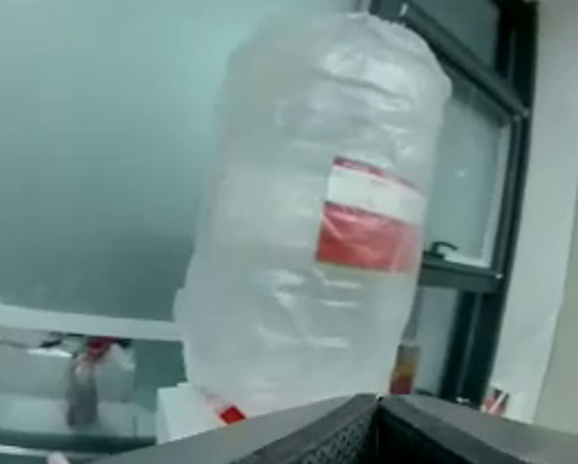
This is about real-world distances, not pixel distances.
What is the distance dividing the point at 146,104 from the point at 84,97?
0.141m

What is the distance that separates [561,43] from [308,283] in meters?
1.757

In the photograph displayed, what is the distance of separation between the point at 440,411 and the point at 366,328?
23.7 centimetres

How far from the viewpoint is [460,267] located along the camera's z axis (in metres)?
1.148

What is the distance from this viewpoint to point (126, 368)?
0.901 metres

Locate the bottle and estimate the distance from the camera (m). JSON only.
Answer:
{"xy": [319, 234], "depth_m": 0.298}

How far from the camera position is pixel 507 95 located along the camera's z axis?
45.61 inches

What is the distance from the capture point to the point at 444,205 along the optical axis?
1.161 m

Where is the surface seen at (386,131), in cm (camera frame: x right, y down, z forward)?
(9.1, -9.8, 30.7)

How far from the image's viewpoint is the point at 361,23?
0.294 m

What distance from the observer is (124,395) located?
0.907 meters

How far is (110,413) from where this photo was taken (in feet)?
2.910

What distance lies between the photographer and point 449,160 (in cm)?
115.7

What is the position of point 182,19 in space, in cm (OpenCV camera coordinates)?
(-28.2, -52.0, 77.2)

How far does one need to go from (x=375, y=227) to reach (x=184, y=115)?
658mm

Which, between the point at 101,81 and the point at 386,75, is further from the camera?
the point at 101,81

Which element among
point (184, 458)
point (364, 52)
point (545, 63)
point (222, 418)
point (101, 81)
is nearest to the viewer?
point (184, 458)

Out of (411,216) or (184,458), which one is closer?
(184,458)
